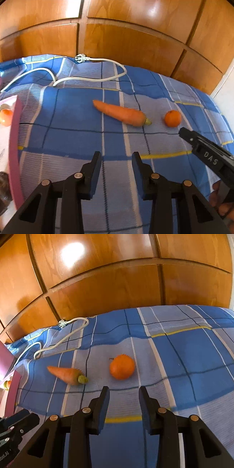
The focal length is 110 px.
Let me know the depth of pixel (39, 310).
Answer:
34.4 centimetres.
Tell me which of pixel (117, 265) and pixel (51, 402) is more distant from the lens.
Answer:
Pixel (117, 265).
From the camera, how far is pixel (85, 332)?
Answer:
29.6 centimetres.
whats closer to the camera pixel (71, 351) or pixel (59, 412)
Answer:
Pixel (59, 412).
camera to pixel (180, 363) distance pls
Answer:
16.3 centimetres.
Straight-line distance, pixel (180, 363) to pixel (71, 351)?
Answer:
23.0 centimetres.
